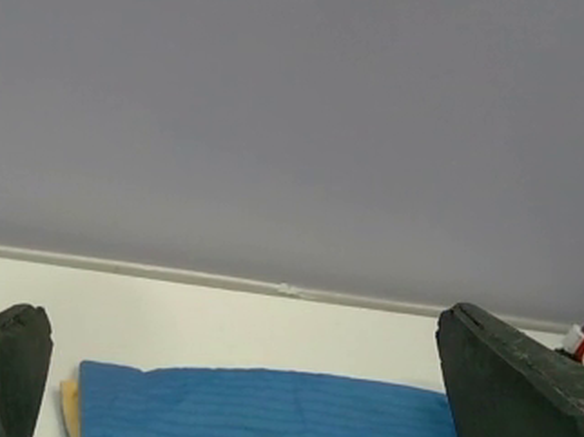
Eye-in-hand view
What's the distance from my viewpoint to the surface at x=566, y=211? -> 0.922 m
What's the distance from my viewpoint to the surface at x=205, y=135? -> 0.743 m
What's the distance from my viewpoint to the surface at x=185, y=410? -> 0.611 m
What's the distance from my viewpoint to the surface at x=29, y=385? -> 0.136 m
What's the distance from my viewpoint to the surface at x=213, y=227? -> 0.809 m
